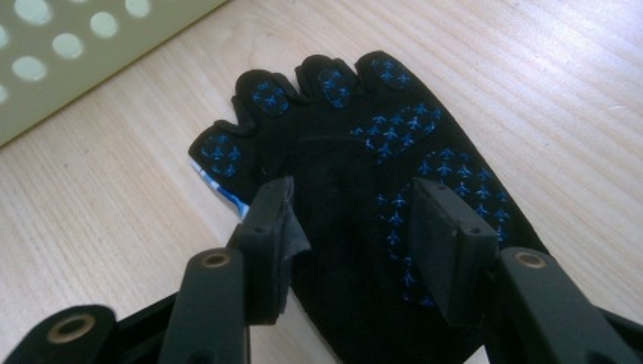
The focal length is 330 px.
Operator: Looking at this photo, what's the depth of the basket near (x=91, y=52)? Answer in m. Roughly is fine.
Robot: Its depth is about 0.13 m.
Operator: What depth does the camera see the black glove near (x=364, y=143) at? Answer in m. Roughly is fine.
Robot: I'd estimate 0.10 m.
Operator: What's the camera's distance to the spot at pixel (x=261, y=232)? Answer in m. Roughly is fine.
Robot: Approximately 0.07 m.
